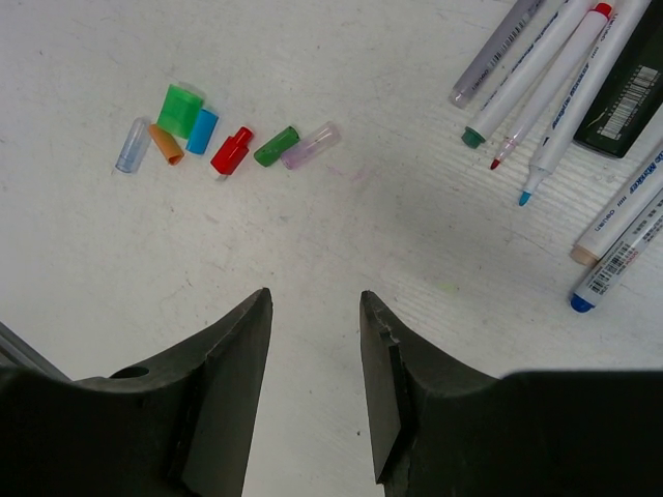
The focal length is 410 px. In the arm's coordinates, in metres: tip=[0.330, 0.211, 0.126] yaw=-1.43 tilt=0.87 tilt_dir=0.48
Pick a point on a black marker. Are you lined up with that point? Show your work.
Black marker: pixel (632, 72)
Where the gripper would land if lowered vertically: (389, 268)
Error right in the picture ≈ 0.117 m
Error up in the picture ≈ 0.097 m
Picture right, in the arm's axes = (cos(yaw), sin(yaw)) = (cos(-1.43), sin(-1.43)) = (0.140, -0.990)
Picture up, in the arm's axes = (-sin(yaw), cos(yaw)) = (0.990, 0.140)
Move = error right × picture right + error up × picture up = 0.117 × (0.140, -0.990) + 0.097 × (0.990, 0.140) = (0.112, -0.102) m
New position = tip + move = (0.330, 0.211) + (0.112, -0.102) = (0.442, 0.109) m
Length of the move = √(0.112² + (-0.102)²) = 0.151 m
Lined up (within 0.02 m)? 0.151 ≥ 0.02, so no
